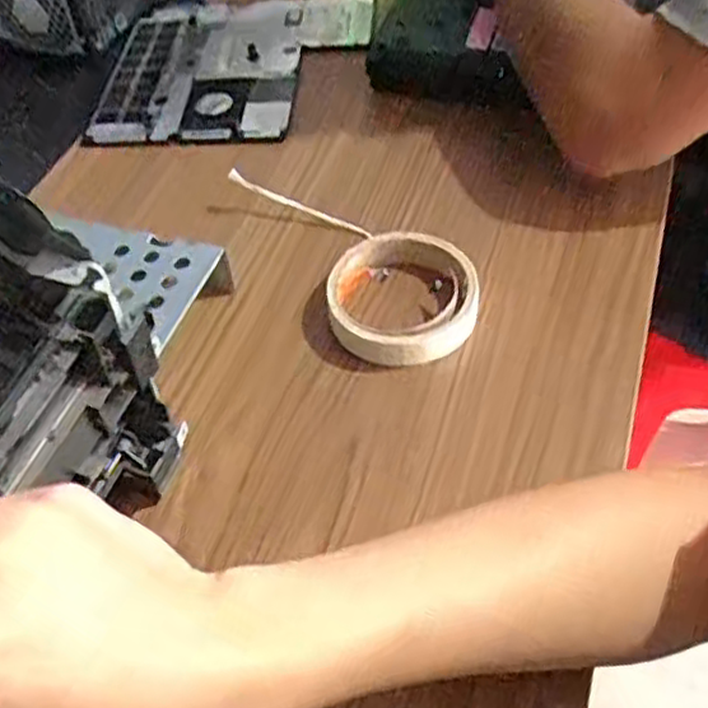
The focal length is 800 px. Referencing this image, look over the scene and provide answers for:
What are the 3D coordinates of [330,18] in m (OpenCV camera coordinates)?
(-0.021, -0.298, 0.712)

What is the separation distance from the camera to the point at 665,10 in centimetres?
45.7

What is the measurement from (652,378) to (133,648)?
2.433 feet

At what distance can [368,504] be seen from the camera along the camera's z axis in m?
0.404

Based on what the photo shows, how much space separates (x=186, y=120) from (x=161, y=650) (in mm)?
487

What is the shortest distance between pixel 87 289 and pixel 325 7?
530mm

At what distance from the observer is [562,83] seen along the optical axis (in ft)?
1.895

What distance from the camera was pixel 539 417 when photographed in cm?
42.3

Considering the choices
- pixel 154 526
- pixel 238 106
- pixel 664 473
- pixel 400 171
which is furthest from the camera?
pixel 238 106

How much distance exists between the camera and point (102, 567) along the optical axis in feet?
0.716

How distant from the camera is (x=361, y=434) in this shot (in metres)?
0.424

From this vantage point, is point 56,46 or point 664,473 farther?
point 56,46

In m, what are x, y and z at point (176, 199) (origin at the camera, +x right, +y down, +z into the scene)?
(-0.129, -0.112, 0.578)

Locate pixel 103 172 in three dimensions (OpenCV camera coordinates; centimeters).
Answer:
(-19.1, -13.9, 60.8)

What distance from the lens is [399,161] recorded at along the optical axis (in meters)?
0.550

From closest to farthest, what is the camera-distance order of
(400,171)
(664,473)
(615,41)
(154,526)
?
(664,473) < (154,526) < (615,41) < (400,171)

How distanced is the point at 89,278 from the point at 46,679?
0.153 metres

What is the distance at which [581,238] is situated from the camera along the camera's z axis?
52.2cm

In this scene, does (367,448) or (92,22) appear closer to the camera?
(367,448)

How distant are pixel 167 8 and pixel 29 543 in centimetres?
66.4

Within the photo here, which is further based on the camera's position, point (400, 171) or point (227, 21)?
point (227, 21)

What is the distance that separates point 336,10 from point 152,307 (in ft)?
1.366

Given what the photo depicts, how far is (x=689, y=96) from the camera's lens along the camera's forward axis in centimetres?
49.0
